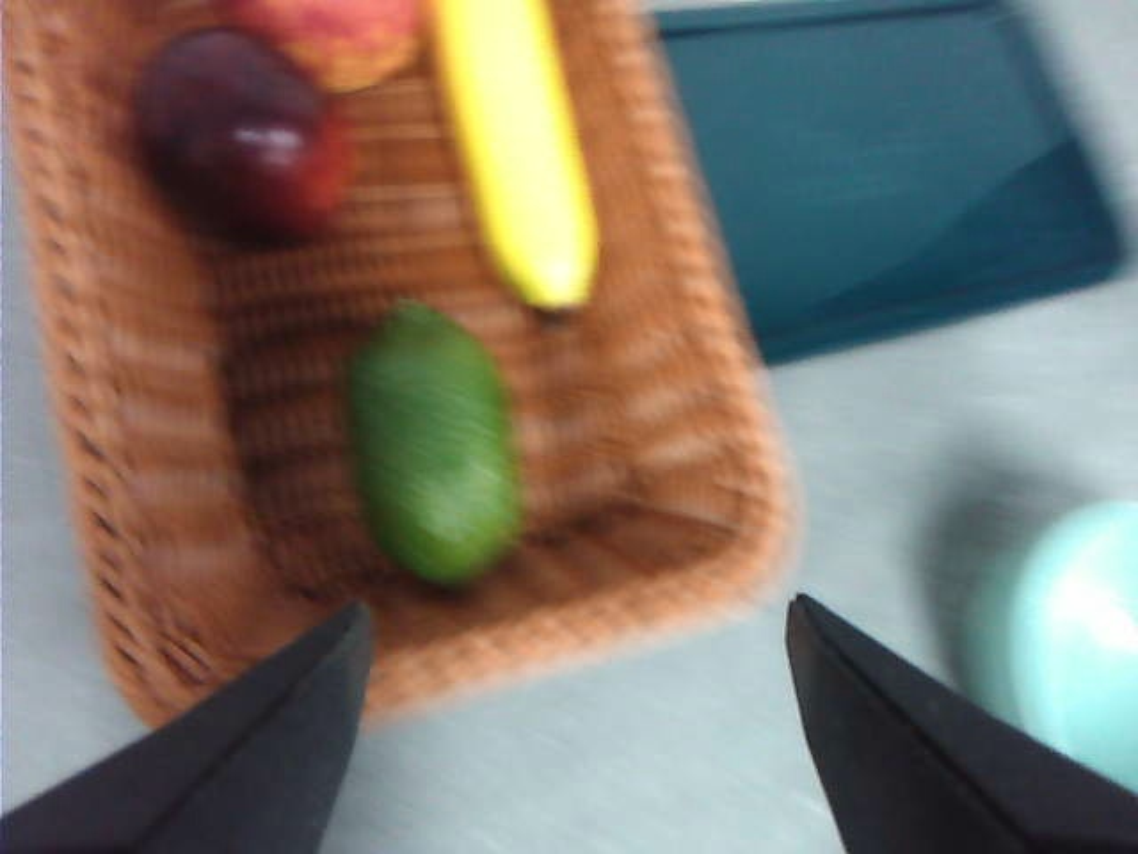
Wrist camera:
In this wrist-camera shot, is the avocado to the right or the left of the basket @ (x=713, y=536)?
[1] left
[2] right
[1]

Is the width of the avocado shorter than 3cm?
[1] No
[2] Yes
[1]

